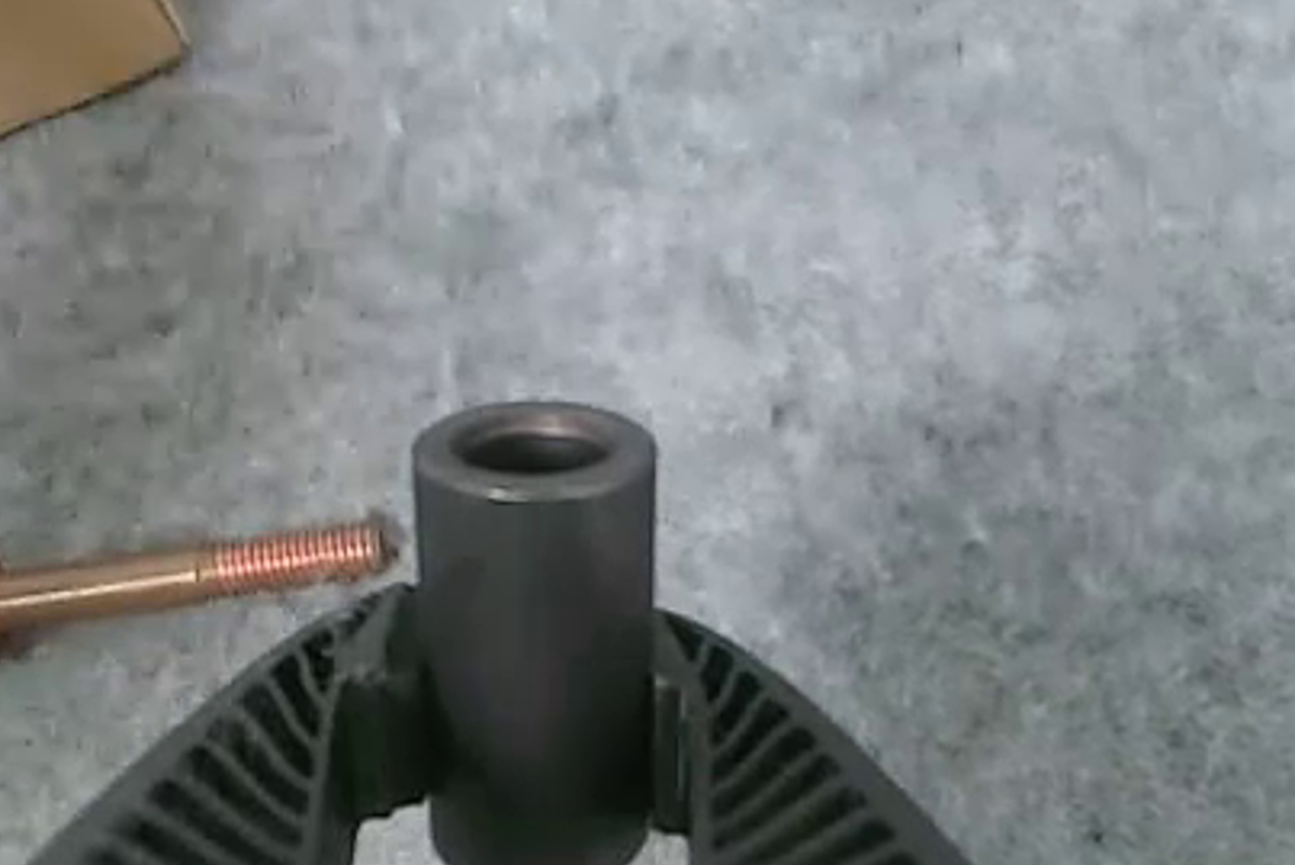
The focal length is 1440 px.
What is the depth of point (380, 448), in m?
0.25
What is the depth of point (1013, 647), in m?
0.23
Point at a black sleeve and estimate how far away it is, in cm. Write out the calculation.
Location: (535, 628)
Edge pixels: (422, 649), (653, 649)
Apparent size = 653 - 422 = 231 px
Physical size ~ 1.9 cm
Depth = focal length * physical size / apparent size = 1440 * 1.9 / 231 = 11.8 cm
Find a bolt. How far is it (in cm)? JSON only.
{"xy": [159, 577], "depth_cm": 23.8}
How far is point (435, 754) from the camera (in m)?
0.12
